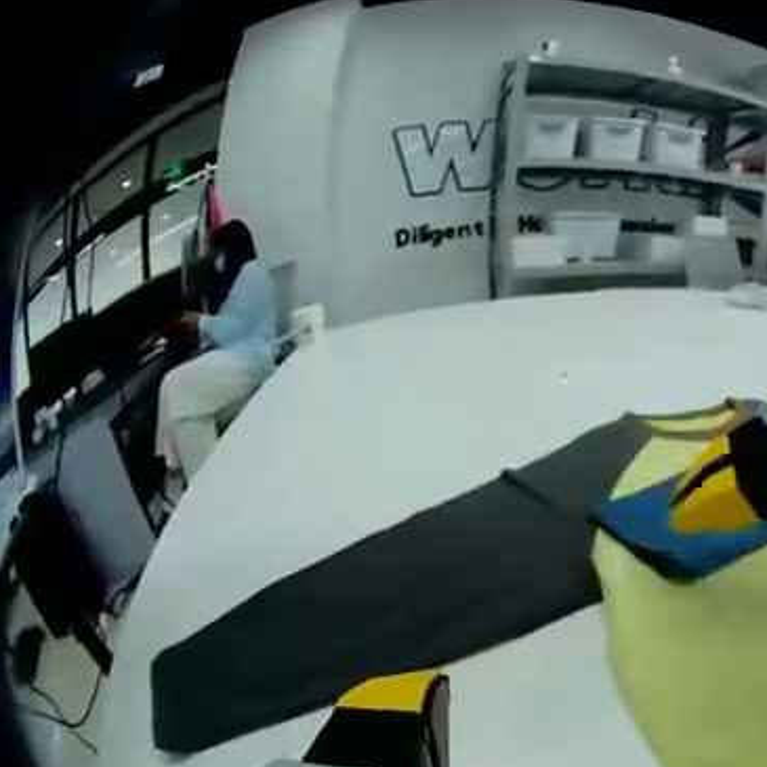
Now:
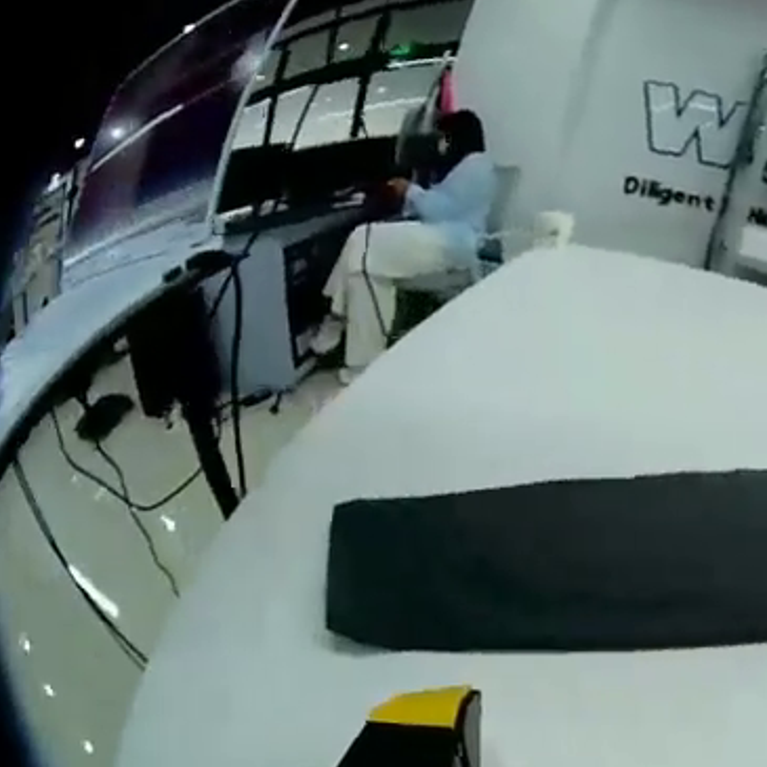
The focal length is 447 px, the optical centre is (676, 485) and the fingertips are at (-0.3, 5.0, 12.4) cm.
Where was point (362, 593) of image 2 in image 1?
[179, 714]
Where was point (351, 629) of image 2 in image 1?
[179, 744]
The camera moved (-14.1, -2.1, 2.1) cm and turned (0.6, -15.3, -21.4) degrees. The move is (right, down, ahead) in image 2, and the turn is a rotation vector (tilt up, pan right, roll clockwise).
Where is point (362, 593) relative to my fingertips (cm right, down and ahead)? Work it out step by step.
Same point in image 1: (179, 714)
Lens distortion: too large to triangulate
Depth ~ 15.1 cm
Right of the camera ~ -13.3 cm
Down from the camera ~ 4.6 cm
Offset = (right, down, depth) - fingertips = (-13.3, 4.6, 15.1) - (-0.3, 5.0, 12.4) = (-13.0, -0.4, 2.7) cm
Between the fingers? no
